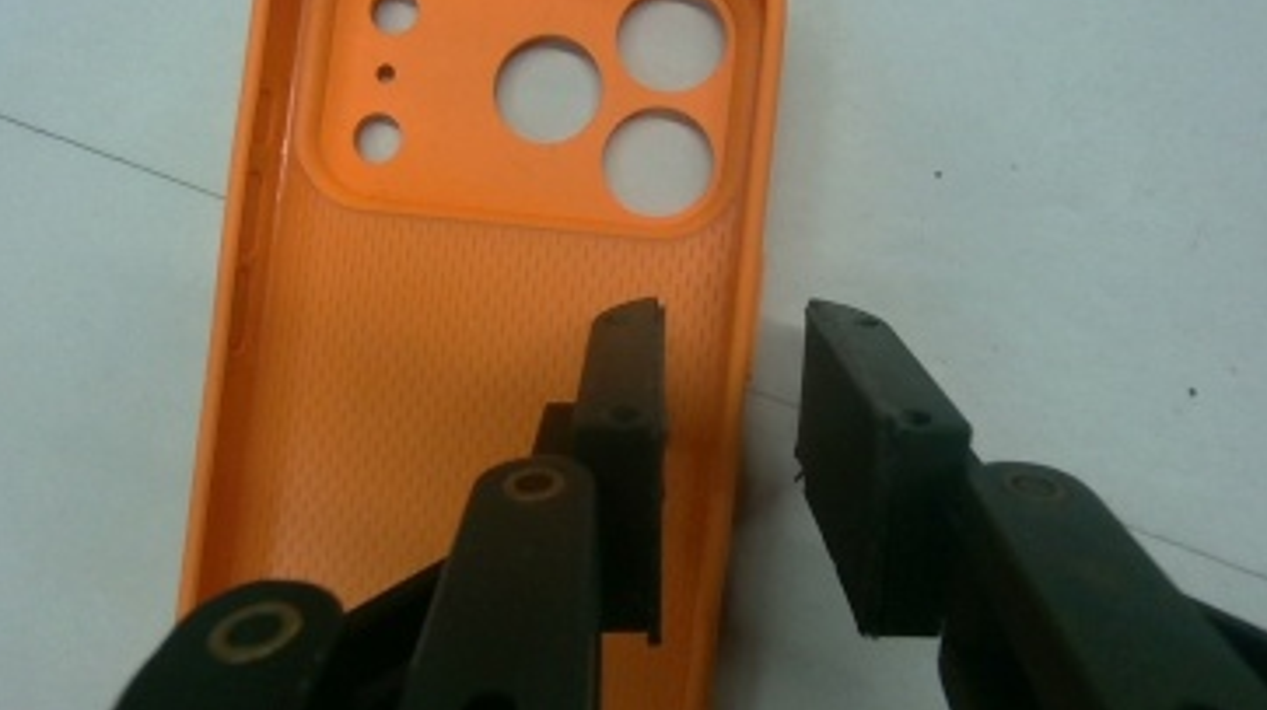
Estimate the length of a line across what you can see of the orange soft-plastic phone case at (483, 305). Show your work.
Actual size ≈ 7.7 cm
Edge pixels: (223, 274), (751, 337)
Size in pixels = √((751 − 223)² + (337 − 274)²) = 532 px
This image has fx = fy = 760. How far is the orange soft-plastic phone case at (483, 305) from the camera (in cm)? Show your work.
Distance = focal length × actual size / size in pixels = 760 × 7.7 / 532 = 11.0 cm
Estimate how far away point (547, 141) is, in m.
0.119
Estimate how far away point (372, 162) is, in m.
0.120
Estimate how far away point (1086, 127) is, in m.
0.117
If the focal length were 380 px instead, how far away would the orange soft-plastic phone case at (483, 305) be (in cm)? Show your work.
Distance = focal length × actual size / size in pixels = 380 × 7.7 / 532 = 5.5 cm
